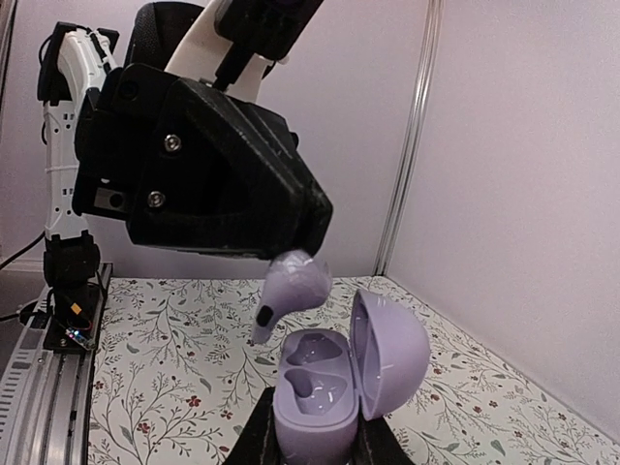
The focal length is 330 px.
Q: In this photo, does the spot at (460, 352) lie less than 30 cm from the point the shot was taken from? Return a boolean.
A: False
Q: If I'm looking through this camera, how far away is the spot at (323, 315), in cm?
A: 64.6 cm.
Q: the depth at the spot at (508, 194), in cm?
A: 61.2 cm.
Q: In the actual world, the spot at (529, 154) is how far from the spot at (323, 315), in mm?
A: 541 mm.
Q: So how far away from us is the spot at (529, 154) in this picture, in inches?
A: 22.2 in.
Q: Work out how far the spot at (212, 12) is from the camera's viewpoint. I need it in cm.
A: 12.1 cm.
